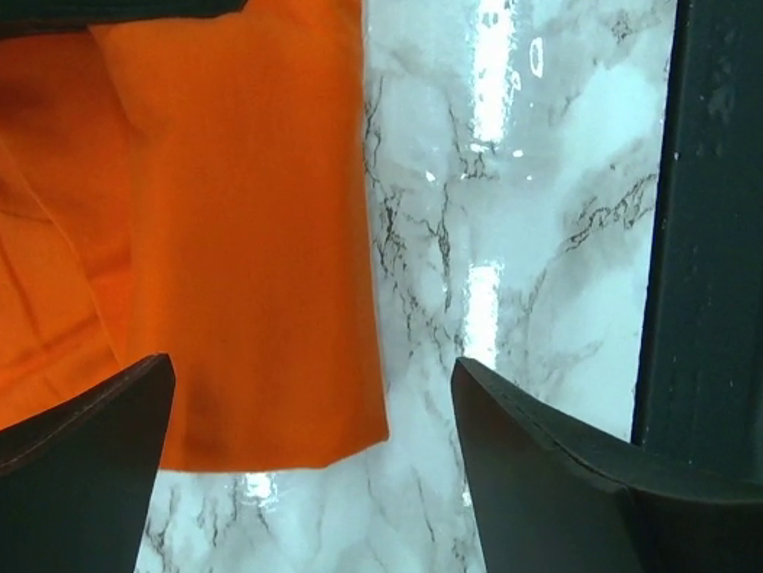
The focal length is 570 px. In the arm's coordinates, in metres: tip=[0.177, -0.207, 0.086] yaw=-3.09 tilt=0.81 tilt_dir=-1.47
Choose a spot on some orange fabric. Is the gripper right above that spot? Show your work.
Orange fabric: pixel (145, 184)
Where the gripper would land: (315, 355)
Error right in the image ≈ -0.051 m
Error up in the image ≈ 0.053 m
Image right, in the arm's axes = (cos(yaw), sin(yaw)) = (cos(-3.09), sin(-3.09)) = (-0.999, -0.052)
Image up, in the arm's axes = (-sin(yaw), cos(yaw)) = (0.052, -0.999)
Move = error right × image right + error up × image up = -0.051 × (-0.999, -0.052) + 0.053 × (0.052, -0.999) = (0.054, -0.050) m
Target = tip + move = (0.177, -0.207) + (0.054, -0.050) = (0.231, -0.257) m
Length of the move = √(0.054² + (-0.050)²) = 0.074 m
Lined up (within 0.02 m)? 0.074 ≥ 0.02, so no
